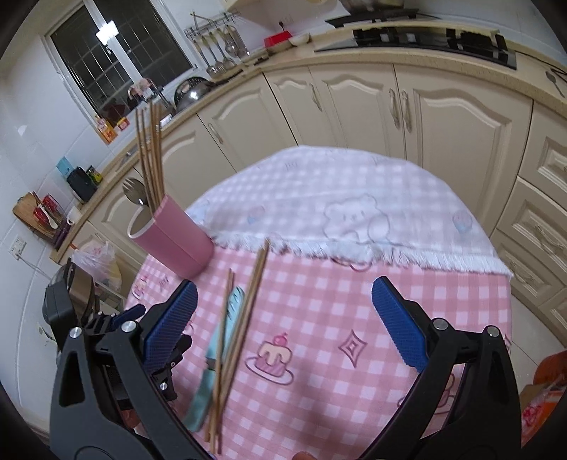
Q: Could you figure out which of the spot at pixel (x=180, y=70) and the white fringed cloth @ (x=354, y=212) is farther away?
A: I think the spot at pixel (x=180, y=70).
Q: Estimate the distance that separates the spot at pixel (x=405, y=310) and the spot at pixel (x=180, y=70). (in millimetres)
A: Estimated: 1860 mm.
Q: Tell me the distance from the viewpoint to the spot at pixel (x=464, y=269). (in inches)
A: The depth is 6.0 in.
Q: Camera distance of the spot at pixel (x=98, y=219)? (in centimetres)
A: Around 87.8 cm.
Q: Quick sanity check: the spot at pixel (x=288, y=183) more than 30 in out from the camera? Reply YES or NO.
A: NO
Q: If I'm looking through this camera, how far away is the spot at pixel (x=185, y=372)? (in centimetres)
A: The spot at pixel (x=185, y=372) sits about 19.8 cm away.
